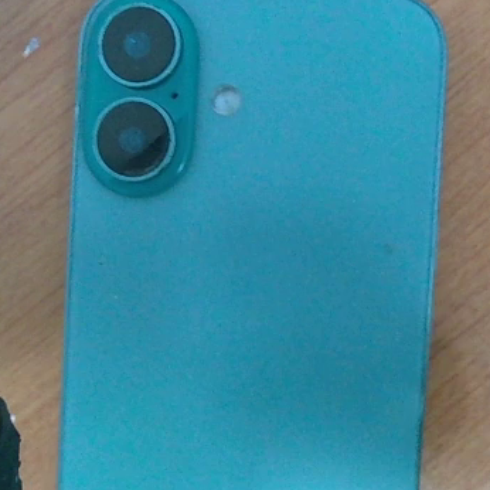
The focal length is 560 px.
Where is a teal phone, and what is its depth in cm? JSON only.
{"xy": [259, 126], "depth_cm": 10.7}
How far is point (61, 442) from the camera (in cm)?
11.1
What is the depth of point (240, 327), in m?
0.108
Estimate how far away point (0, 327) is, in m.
0.119
